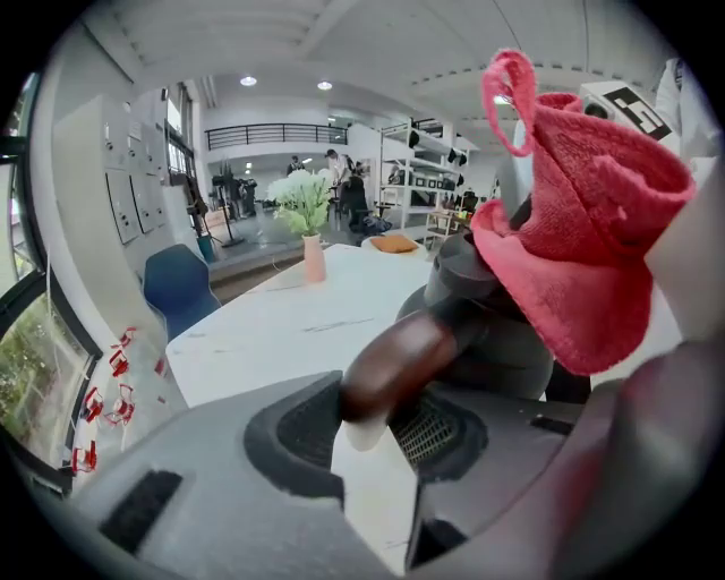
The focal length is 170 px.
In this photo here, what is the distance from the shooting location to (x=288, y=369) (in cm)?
25.1

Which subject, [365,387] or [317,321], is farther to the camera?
[317,321]

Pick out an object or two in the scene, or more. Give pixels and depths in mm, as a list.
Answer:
- kettle handle [395, 360]: 72 mm

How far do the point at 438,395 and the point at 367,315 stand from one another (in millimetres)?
301

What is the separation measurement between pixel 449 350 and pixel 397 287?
393 mm

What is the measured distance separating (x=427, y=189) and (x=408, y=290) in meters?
3.08

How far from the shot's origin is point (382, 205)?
9.030 feet

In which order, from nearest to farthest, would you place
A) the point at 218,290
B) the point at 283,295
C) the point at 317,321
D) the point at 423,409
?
the point at 423,409, the point at 317,321, the point at 283,295, the point at 218,290

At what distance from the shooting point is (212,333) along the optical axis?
29.8 cm

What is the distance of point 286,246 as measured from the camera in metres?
2.32

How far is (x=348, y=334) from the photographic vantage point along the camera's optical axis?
1.049 ft

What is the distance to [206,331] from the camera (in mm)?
301

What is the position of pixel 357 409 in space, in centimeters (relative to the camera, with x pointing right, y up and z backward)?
(-0.2, -5.9, -7.3)

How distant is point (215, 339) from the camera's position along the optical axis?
28.7 cm

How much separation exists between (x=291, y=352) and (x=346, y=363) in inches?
3.91

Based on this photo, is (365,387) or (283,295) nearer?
(365,387)

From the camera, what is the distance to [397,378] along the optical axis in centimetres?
7.0

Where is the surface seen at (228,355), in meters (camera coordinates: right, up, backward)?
(-0.252, -0.126, -0.261)
